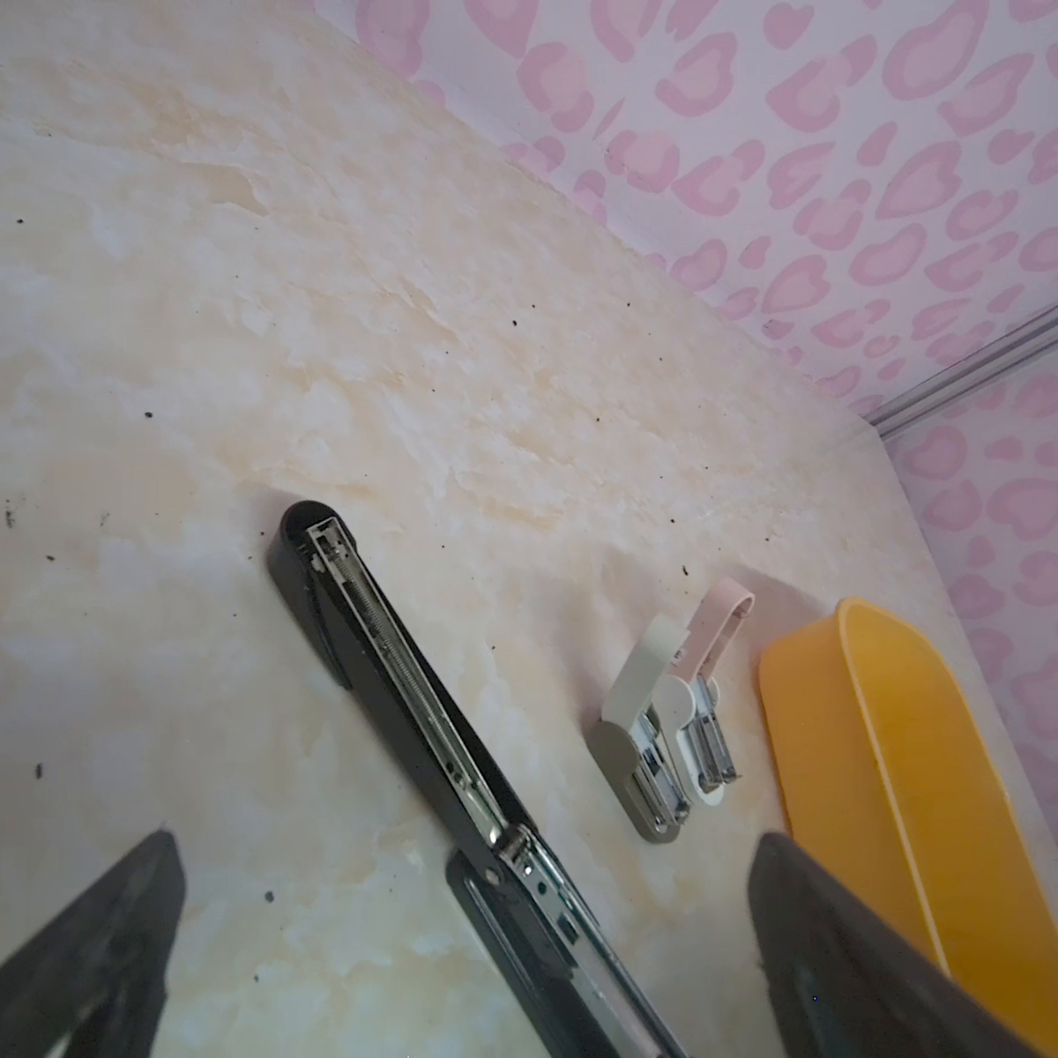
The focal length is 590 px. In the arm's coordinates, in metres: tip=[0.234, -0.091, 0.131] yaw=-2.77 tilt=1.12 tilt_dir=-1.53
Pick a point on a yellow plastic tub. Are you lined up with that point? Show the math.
Yellow plastic tub: at (844, 751)
Going straight down, the gripper lands at: (223, 899)
Error right in the picture ≈ 0.308 m
Error up in the picture ≈ 0.067 m
Picture right, in the arm's axes = (cos(yaw), sin(yaw)) = (cos(-2.77), sin(-2.77)) = (-0.932, -0.363)
Picture up, in the arm's axes = (-sin(yaw), cos(yaw)) = (0.363, -0.932)
Move = error right × picture right + error up × picture up = 0.308 × (-0.932, -0.363) + 0.067 × (0.363, -0.932) = (-0.263, -0.174) m
New position = tip + move = (0.234, -0.091) + (-0.263, -0.174) = (-0.029, -0.265) m
Distance to move = √((-0.263)² + (-0.174)²) = 0.315 m
Lined up (within 0.02 m)? 0.315 ≥ 0.02, so no
